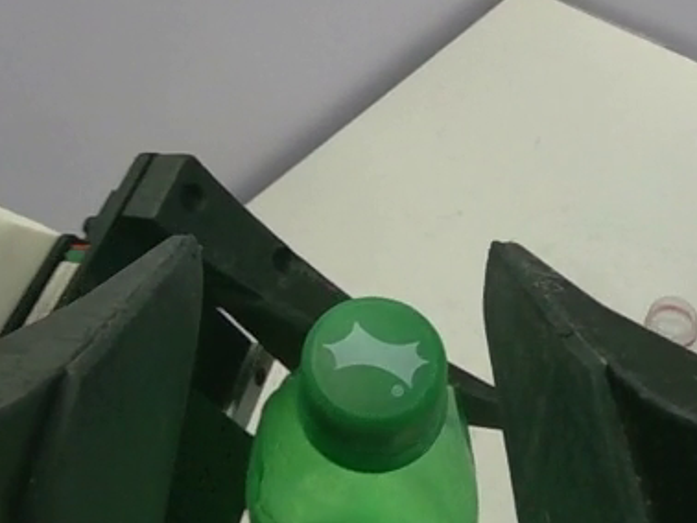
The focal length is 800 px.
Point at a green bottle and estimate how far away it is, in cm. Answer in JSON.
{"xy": [364, 505], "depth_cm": 17.6}
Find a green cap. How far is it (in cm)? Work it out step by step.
Position in the image: (375, 361)
Edges: (373, 299), (373, 470)
Size in the image = 470 − 299 = 171 px
Actual size ≈ 3.4 cm
Distance from the camera = focal length × actual size / size in the image = 800 × 3.4 / 171 = 15.9 cm
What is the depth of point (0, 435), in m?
0.065
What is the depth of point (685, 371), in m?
0.083
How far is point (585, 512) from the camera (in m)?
0.084
